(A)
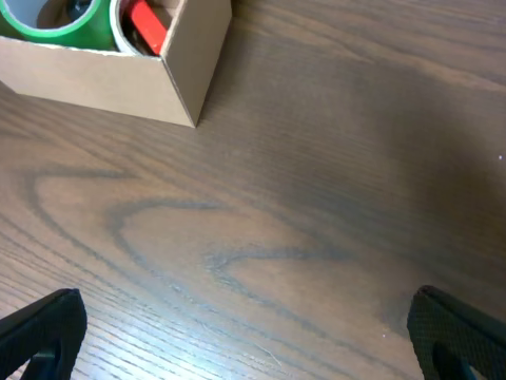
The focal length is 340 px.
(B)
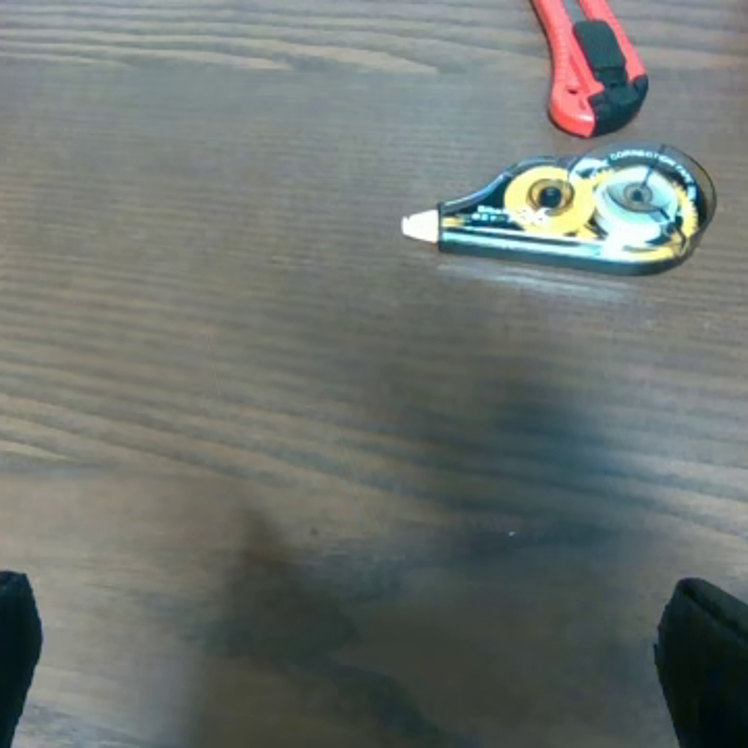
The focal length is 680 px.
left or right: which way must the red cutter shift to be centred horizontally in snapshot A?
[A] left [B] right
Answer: [B] right
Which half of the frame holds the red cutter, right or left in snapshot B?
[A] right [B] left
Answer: [A] right
